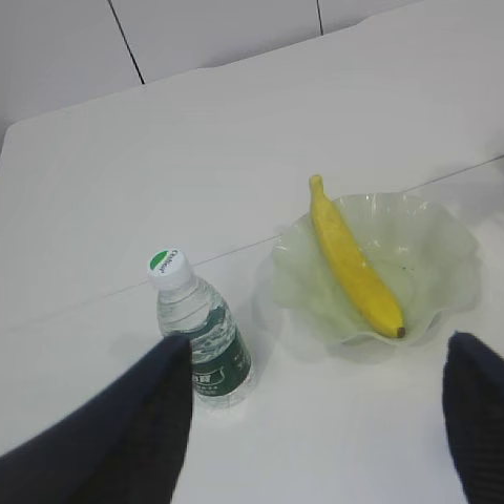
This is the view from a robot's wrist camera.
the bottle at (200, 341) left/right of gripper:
Left
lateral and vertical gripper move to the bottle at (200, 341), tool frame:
Left by 9.2 cm, down by 16.0 cm
